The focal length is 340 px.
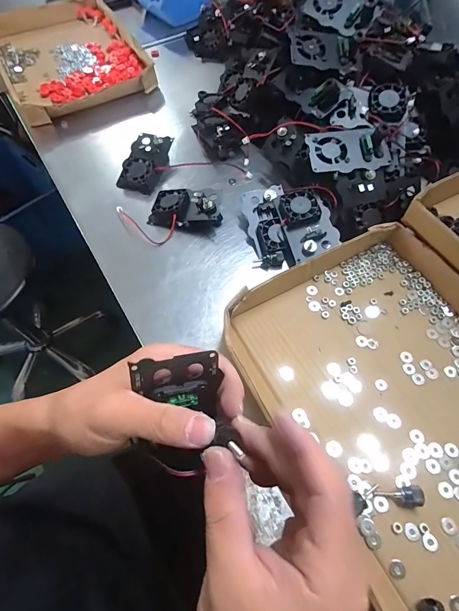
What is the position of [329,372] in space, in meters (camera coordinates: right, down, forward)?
(0.097, 0.065, 0.334)

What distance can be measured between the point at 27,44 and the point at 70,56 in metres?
0.12

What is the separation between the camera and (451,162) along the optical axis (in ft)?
1.40

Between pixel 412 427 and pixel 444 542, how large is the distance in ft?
0.28

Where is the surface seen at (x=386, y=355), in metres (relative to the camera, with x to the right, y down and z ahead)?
(0.157, 0.050, 0.343)

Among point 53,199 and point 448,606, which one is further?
point 53,199

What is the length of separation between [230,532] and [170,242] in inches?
12.92

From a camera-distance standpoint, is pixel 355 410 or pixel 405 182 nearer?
pixel 355 410

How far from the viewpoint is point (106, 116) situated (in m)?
0.55

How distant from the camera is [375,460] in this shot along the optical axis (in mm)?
294

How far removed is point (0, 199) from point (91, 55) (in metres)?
0.96

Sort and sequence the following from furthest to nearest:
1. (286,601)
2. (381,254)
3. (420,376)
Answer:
(381,254) > (420,376) > (286,601)

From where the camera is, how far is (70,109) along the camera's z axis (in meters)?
0.53

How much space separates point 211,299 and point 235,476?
226mm

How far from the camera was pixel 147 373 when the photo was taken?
204 millimetres

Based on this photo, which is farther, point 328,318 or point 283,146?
point 283,146

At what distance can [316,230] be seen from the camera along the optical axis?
0.38m

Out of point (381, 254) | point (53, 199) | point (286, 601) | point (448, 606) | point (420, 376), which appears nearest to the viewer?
point (286, 601)

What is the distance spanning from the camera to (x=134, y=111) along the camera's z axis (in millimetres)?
566

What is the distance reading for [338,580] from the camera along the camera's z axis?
0.484ft

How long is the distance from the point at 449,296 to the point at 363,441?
188 millimetres

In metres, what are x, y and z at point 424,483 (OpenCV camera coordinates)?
(0.162, 0.148, 0.286)

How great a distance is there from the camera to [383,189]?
39.2cm
